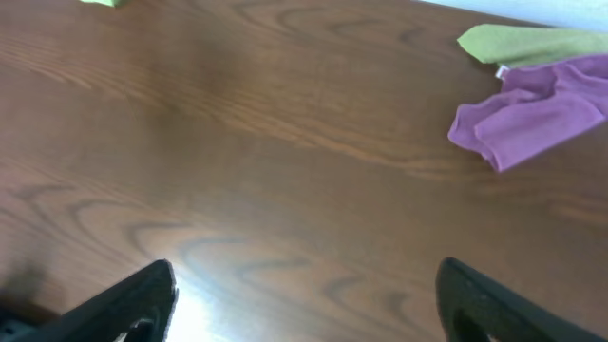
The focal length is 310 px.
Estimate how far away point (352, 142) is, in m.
0.52
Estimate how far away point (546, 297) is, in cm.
44.2
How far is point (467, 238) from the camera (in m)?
0.47
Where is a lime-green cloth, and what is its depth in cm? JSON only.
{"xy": [516, 47], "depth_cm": 51.7}
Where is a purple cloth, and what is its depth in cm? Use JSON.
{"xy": [547, 105], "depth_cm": 48.0}
